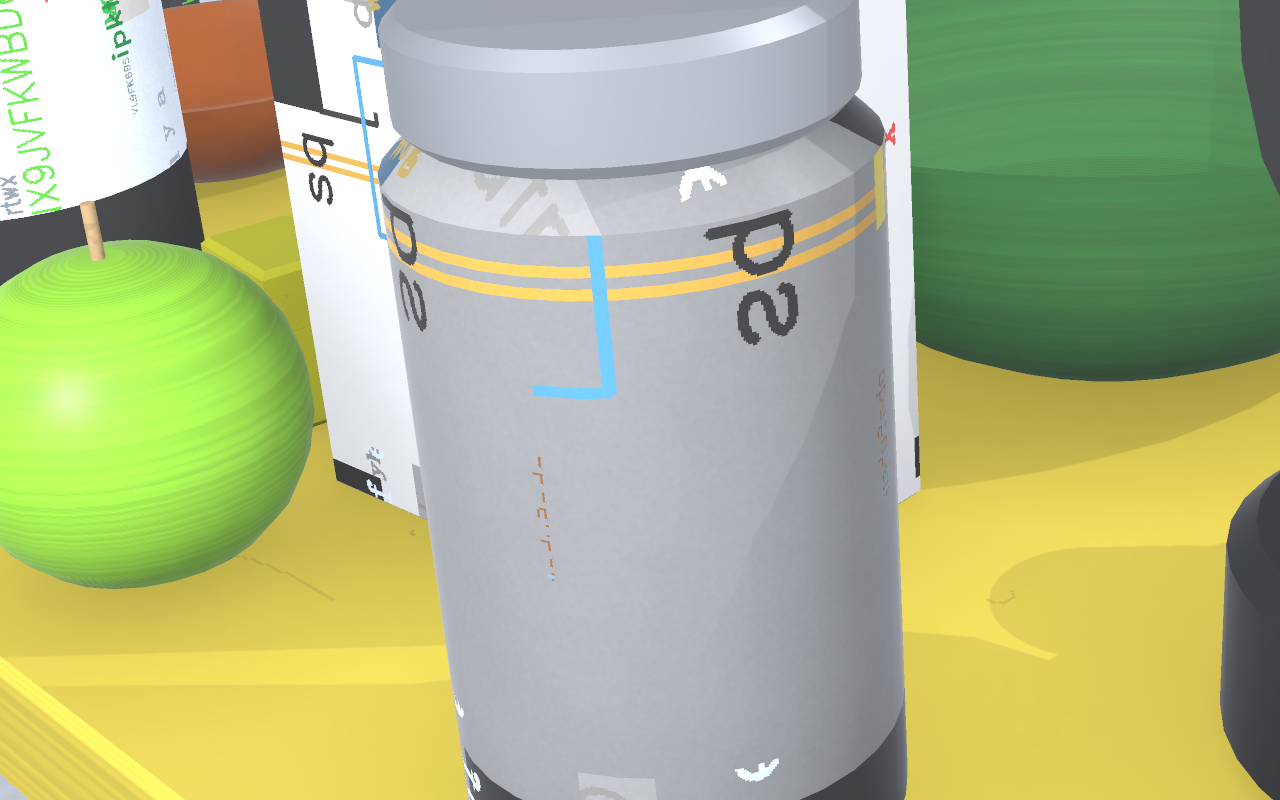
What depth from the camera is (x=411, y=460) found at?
38.5 cm

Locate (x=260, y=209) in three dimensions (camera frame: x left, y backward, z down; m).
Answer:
(0.103, -0.561, -0.052)

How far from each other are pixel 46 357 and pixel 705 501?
146 millimetres

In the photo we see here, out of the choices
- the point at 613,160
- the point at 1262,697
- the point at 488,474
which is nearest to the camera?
the point at 613,160

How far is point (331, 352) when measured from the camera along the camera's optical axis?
0.391 meters

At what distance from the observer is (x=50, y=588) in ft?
1.243

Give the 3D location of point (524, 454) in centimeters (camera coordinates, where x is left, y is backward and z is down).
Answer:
(1.4, -24.6, 0.6)

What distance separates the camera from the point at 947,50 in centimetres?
50.6

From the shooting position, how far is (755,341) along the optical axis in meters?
0.239

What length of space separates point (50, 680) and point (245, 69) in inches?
13.16

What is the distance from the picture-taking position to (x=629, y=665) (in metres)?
0.255

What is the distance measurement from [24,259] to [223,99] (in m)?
0.201

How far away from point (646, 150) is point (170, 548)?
0.157 metres

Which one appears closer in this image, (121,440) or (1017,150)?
(121,440)

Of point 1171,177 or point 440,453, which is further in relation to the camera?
point 1171,177

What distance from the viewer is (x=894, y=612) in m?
0.276

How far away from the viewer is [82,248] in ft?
1.212
